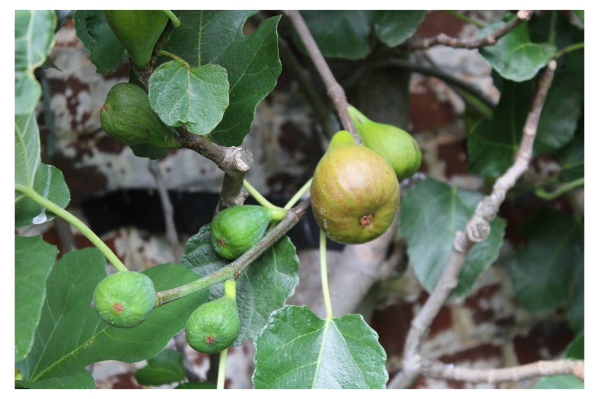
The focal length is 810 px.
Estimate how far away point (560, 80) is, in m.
0.64
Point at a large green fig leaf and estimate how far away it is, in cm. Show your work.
Pixel: (86, 328)
Endpoints: (17, 365), (205, 292)
Size in the image = √((205 − 17)² + (365 − 292)²) = 202 px
True size ≈ 11.3 cm
Depth = focal length × true size ÷ size in the image = 810 × 11.3 ÷ 202 = 45.3 cm
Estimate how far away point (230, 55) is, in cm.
45.1
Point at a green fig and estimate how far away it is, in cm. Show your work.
Pixel: (354, 192)
Endpoints: (343, 130), (362, 242)
Size in the image = √((362 − 343)² + (242 − 130)²) = 114 px
True size ≈ 6.0 cm
Depth = focal length × true size ÷ size in the image = 810 × 6.0 ÷ 114 = 42.6 cm
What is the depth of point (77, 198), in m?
0.67
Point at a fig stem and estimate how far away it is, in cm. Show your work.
Pixel: (74, 224)
Endpoints: (16, 184), (128, 270)
Size in the image = √((128 − 16)² + (270 − 184)²) = 141 px
True size ≈ 7.2 cm
Depth = focal length × true size ÷ size in the image = 810 × 7.2 ÷ 141 = 41.4 cm
